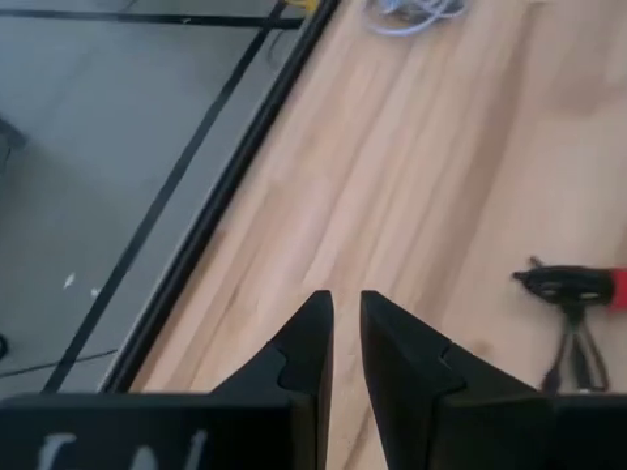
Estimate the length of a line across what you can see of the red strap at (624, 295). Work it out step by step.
Actual size: about 2.9 cm
Edges: (624, 309), (626, 270)
Size in pixels = sqrt((626 - 624)^2 + (309 - 270)^2) = 39 px
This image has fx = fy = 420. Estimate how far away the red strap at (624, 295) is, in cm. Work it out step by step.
Depth = focal length * actual size / size in pixels = 420 * 2.9 / 39 = 31.2 cm
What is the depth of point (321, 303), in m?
0.098
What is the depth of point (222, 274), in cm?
46.8
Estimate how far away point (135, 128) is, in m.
2.067
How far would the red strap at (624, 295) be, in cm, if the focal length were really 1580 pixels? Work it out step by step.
Depth = focal length * actual size / size in pixels = 1580 * 2.9 / 39 = 117.5 cm
